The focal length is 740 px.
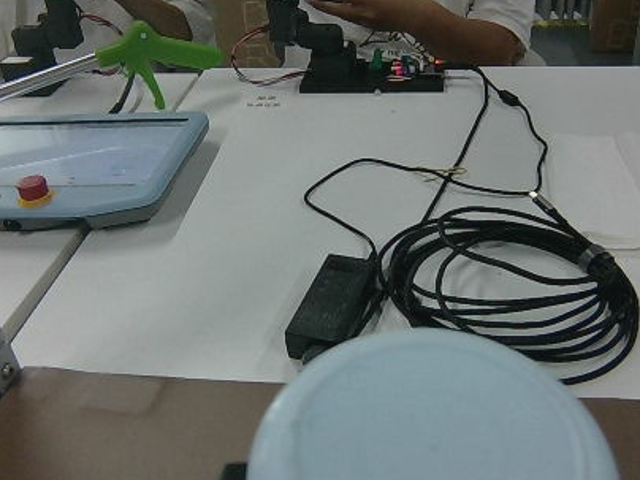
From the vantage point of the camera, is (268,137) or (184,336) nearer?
(184,336)

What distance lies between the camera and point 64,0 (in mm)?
1029

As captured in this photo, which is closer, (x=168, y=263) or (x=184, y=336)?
(x=184, y=336)

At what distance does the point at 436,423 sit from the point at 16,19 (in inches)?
59.26

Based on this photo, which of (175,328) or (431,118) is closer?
(175,328)

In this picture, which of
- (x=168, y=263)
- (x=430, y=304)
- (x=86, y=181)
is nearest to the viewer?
(x=430, y=304)

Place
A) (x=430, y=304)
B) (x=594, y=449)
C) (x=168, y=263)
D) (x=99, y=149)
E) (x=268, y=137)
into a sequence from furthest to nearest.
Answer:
(x=268, y=137)
(x=99, y=149)
(x=168, y=263)
(x=430, y=304)
(x=594, y=449)

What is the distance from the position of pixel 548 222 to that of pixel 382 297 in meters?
0.191

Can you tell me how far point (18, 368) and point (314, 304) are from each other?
8.74 inches

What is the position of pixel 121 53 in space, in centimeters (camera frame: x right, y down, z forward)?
(-24.7, -23.3, 93.0)

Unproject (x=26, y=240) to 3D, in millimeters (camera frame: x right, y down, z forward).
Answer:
(-297, 0, 762)

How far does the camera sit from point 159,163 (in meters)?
0.797

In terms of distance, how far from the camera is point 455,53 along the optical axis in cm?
123.0

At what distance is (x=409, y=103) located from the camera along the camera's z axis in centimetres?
95.4

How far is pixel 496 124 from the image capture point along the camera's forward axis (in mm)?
890

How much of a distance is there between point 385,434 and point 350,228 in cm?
61.9

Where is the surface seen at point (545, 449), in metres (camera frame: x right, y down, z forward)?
(0.035, 0.033, 0.114)

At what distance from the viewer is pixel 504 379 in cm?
12.6

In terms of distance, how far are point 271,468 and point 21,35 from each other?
1.075 meters

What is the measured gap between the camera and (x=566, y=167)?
79.0 centimetres

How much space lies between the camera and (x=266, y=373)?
1.917ft

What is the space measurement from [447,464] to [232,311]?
546 millimetres

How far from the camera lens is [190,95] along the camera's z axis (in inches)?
40.33
